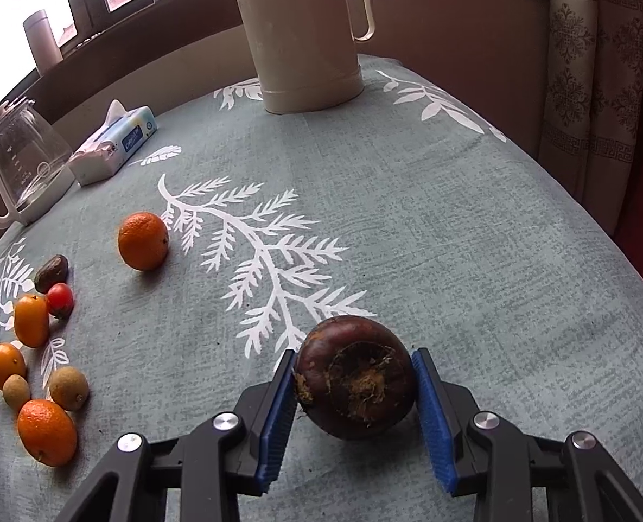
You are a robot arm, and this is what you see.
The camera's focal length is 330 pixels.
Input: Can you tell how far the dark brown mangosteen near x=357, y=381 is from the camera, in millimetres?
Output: approximately 99 mm
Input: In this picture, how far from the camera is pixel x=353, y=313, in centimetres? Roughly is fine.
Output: approximately 15 cm
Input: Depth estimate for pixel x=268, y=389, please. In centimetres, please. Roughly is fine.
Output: approximately 9 cm
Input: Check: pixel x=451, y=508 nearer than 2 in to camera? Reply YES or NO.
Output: NO
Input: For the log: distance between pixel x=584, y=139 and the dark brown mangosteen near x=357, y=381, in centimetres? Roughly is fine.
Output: approximately 85 cm
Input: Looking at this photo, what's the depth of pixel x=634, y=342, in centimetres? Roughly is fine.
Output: approximately 9 cm
